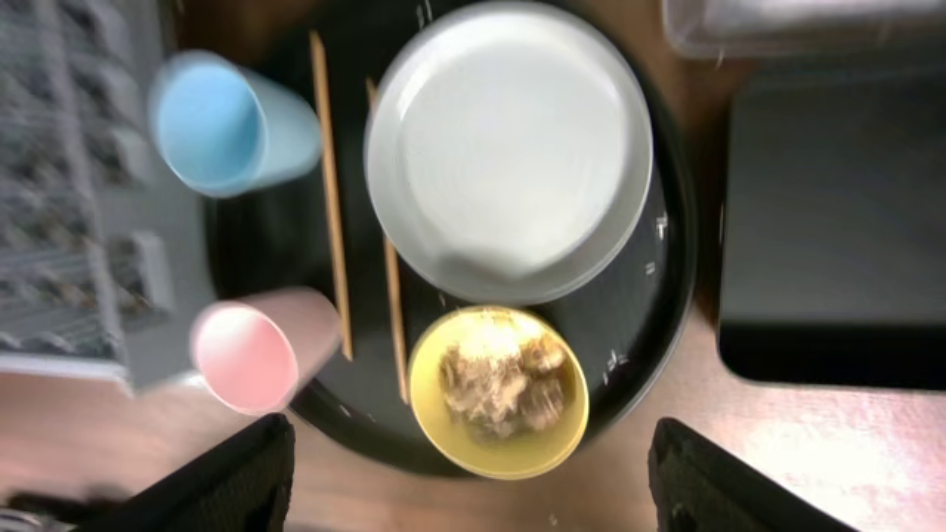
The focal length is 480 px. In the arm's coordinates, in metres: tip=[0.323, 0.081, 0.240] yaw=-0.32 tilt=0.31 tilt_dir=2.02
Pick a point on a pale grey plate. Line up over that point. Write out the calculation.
Pale grey plate: at (506, 148)
Going straight down, the gripper lands at: (548, 244)
Error right in the picture ~ -0.032 m
Error up in the picture ~ 0.064 m
Picture right, in the arm's axes = (cos(yaw), sin(yaw)) = (cos(-0.32), sin(-0.32)) = (0.949, -0.315)
Picture up, in the arm's axes = (-sin(yaw), cos(yaw)) = (0.315, 0.949)
Move = error right * picture right + error up * picture up = -0.032 * (0.949, -0.315) + 0.064 * (0.315, 0.949) = (-0.010, 0.071) m
New position = tip + move = (0.323, 0.081) + (-0.010, 0.071) = (0.313, 0.152) m
Length of the move = sqrt((-0.010)**2 + 0.071**2) = 0.072 m
Lined up before moving (within 0.02 m)? 0.072 >= 0.02, so no
